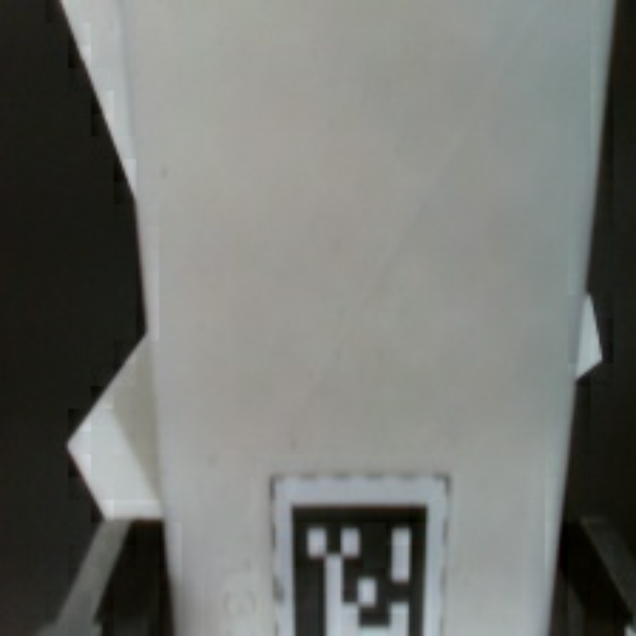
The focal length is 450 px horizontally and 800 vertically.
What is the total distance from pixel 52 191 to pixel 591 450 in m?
0.30

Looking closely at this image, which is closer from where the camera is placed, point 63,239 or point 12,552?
point 63,239

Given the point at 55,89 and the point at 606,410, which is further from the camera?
the point at 606,410

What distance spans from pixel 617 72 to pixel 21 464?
33.0 cm

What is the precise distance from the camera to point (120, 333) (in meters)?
0.24

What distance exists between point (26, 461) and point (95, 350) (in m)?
0.06

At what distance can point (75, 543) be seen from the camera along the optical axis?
263mm

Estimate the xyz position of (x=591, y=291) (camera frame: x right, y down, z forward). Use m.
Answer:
(0.139, -0.006, 0.233)

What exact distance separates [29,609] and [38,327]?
10.5 cm

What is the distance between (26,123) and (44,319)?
5.7 centimetres

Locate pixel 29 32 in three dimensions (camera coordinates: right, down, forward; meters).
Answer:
(-0.136, -0.074, 0.209)

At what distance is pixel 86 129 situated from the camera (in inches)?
8.58

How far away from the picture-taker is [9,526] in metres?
0.26

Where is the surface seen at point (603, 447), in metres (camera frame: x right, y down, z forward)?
(0.157, 0.042, 0.252)

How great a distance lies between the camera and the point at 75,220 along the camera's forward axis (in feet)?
0.74

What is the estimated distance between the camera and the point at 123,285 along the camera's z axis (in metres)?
0.23

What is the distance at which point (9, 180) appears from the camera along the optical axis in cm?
22.2

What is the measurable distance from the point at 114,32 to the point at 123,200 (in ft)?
0.17

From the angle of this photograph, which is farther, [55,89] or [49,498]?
[49,498]

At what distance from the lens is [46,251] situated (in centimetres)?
22.9

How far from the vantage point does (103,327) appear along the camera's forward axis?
238 mm
